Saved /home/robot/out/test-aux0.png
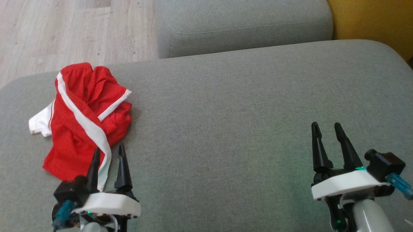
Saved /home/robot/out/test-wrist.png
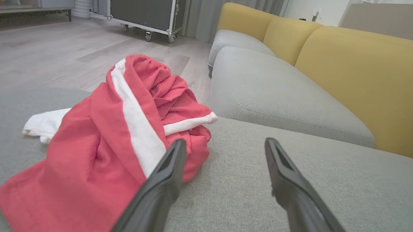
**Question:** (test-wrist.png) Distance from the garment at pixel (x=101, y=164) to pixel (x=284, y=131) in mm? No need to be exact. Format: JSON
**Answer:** {"value_mm": 366}

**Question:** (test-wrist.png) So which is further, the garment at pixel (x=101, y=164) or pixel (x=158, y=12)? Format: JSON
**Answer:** {"value": "pixel (x=158, y=12)"}

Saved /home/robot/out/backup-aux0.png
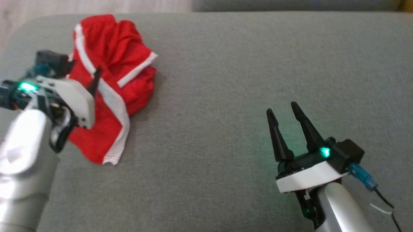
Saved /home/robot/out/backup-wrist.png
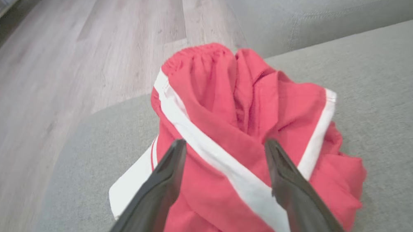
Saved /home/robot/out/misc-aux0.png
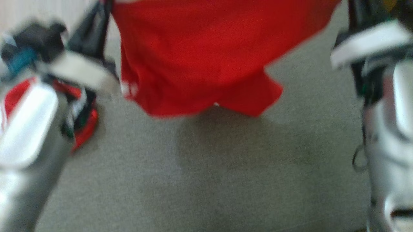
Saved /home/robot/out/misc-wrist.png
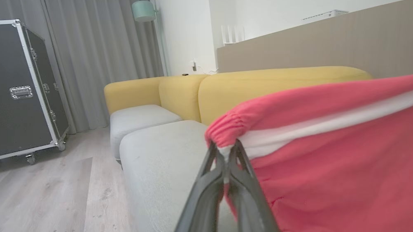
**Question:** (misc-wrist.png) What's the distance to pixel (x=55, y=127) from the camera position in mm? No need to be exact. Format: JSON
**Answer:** {"value_mm": 2097}

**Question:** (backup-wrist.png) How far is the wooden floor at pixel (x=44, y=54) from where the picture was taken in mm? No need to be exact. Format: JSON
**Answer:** {"value_mm": 1371}

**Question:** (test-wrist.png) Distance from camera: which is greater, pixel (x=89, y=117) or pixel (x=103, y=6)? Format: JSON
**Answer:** {"value": "pixel (x=103, y=6)"}

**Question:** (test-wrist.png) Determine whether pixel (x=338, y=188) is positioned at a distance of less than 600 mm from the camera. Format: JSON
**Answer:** {"value": true}

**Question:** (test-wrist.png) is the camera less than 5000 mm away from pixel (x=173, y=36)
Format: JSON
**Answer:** {"value": true}

